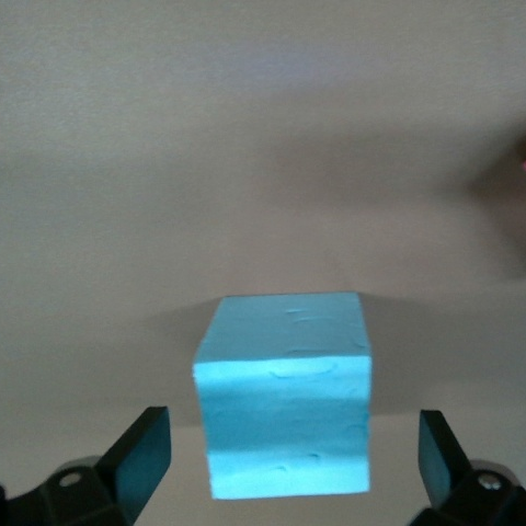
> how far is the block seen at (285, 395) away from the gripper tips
2.2 centimeters
